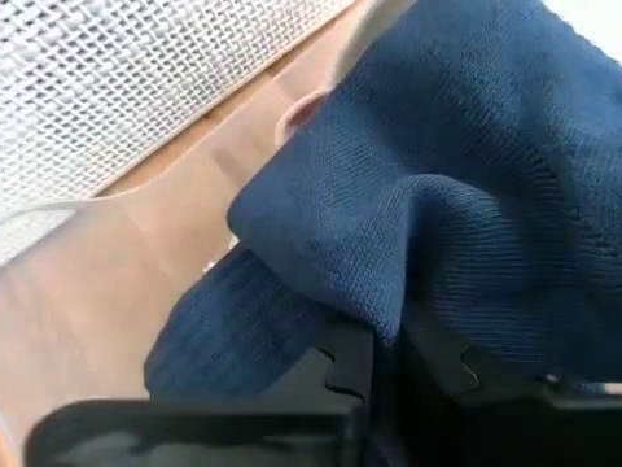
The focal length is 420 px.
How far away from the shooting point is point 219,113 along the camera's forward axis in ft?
0.630

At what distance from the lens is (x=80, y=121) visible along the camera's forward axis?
0.491ft

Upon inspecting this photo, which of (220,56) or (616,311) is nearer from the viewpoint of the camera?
(616,311)

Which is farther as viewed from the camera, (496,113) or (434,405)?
(496,113)

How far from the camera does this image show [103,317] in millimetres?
177

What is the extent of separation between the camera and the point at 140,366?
16.8 cm

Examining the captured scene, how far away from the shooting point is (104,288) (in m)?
0.181

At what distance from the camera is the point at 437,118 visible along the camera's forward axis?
104 millimetres

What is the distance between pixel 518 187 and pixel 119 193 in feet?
0.539

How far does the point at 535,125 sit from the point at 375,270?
1.97 inches

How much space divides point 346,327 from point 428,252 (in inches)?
1.21

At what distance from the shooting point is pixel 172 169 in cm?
19.0

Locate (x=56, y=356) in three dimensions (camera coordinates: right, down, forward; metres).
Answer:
(-0.103, 0.050, 0.177)

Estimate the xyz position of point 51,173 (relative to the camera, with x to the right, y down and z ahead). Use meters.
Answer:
(-0.096, -0.022, 0.161)

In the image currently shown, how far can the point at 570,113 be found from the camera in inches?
3.55

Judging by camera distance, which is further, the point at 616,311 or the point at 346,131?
the point at 346,131

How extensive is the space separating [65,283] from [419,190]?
0.526ft

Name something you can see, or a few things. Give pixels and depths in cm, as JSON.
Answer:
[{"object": "dark blue knitted cloth", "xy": [506, 195], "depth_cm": 9.6}]
